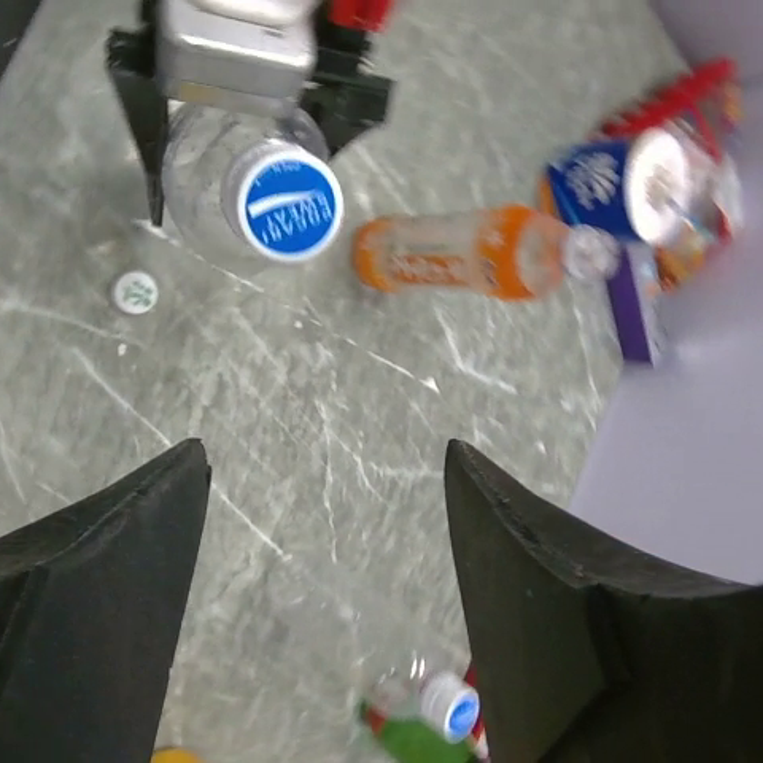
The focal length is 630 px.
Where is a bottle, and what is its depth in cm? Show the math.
Position in the image: (509, 253)
Edges: (486, 210), (486, 294)
Apparent size = 294 − 210 = 84 px
Real size ≈ 5.5 cm
Depth = focal length × real size ÷ apparent size = 630 × 5.5 ÷ 84 = 41.2 cm
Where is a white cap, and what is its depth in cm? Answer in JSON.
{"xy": [449, 703], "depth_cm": 59.0}
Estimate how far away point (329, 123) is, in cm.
24.5
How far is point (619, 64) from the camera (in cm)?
69.0
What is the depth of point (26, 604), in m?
0.066
